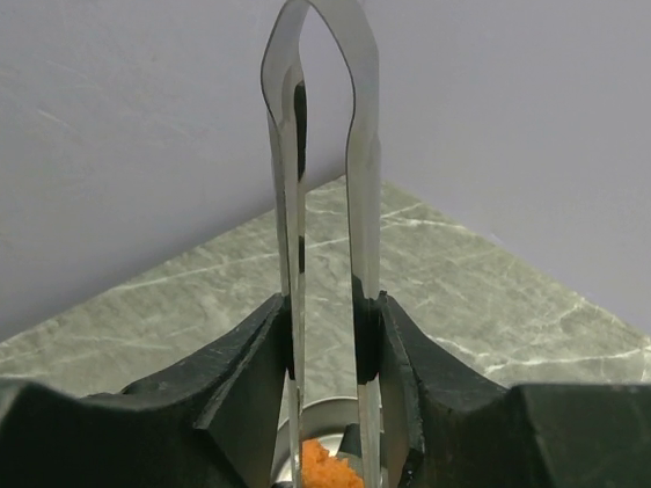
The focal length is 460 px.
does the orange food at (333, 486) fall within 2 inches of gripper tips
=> Nope.
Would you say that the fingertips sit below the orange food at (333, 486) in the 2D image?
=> Nope.
